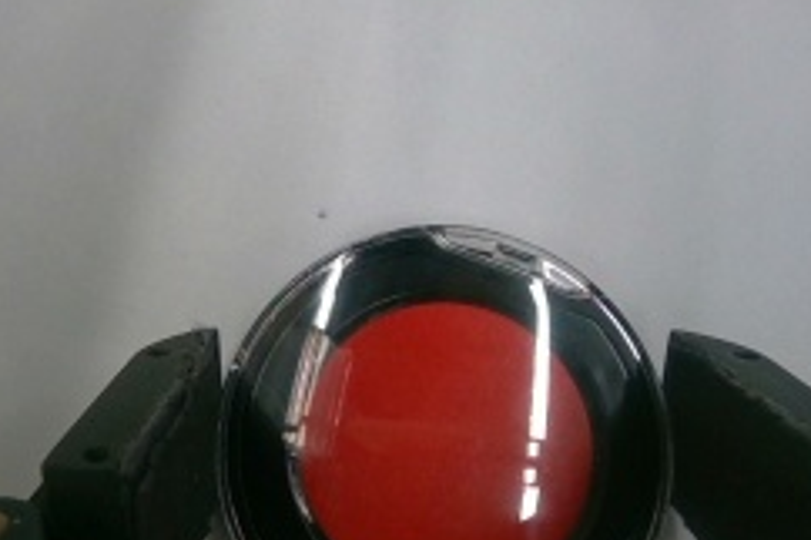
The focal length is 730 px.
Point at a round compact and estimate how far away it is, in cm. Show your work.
Location: (444, 441)
Edge pixels: (222, 456), (668, 456)
Apparent size = 668 - 222 = 446 px
Actual size ≈ 5.3 cm
Depth = focal length × actual size / apparent size = 730 × 5.3 / 446 = 8.7 cm
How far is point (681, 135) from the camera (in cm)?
12.2
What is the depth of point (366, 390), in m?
0.089
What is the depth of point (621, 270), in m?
0.116
